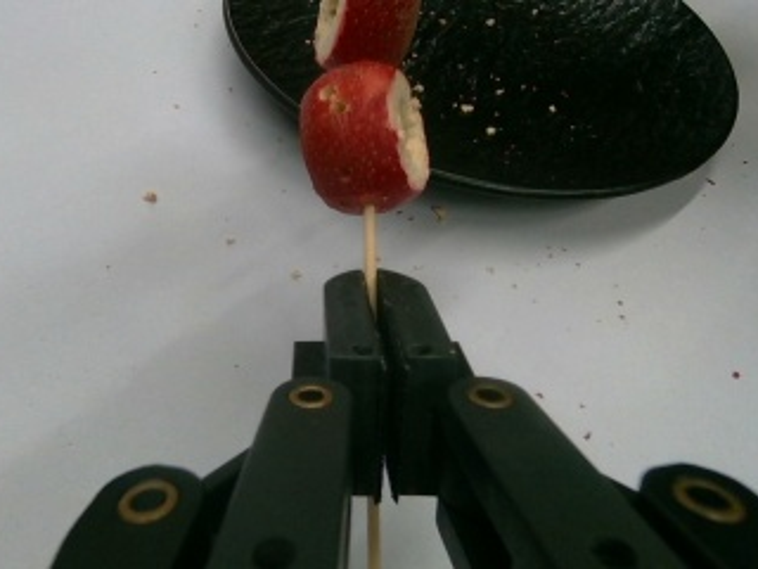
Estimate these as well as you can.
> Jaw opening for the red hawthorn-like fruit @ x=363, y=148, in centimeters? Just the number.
2.2
